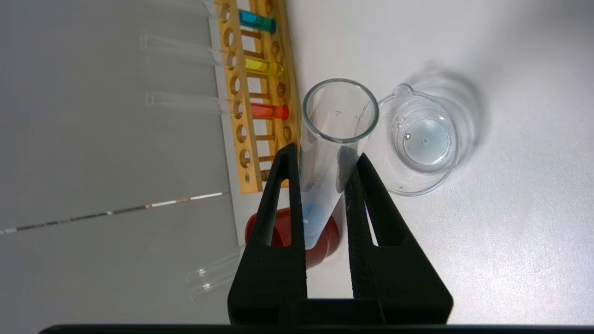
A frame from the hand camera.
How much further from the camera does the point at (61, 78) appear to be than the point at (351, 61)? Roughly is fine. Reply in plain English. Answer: The additional distance from the camera to the point at (61, 78), beyond the point at (351, 61), is 8cm.
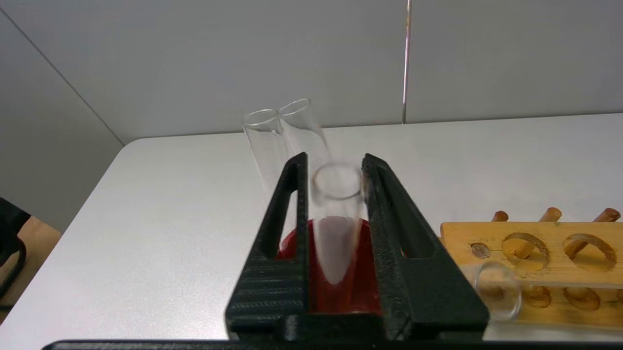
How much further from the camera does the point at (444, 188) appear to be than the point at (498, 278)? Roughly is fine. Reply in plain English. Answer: The additional distance from the camera to the point at (444, 188), beyond the point at (498, 278), is 14cm.
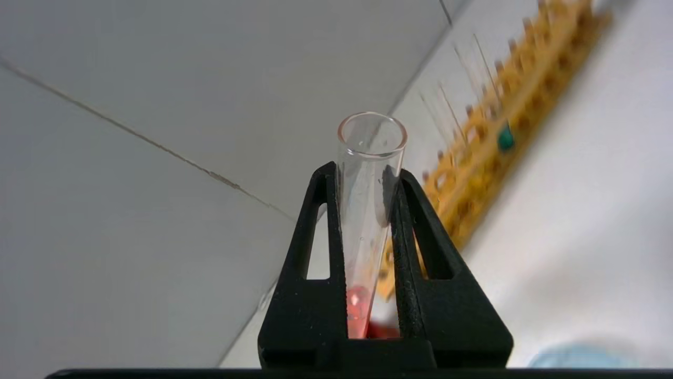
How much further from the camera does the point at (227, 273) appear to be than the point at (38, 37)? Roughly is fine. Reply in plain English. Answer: The additional distance from the camera to the point at (227, 273), beyond the point at (38, 37), is 21cm.
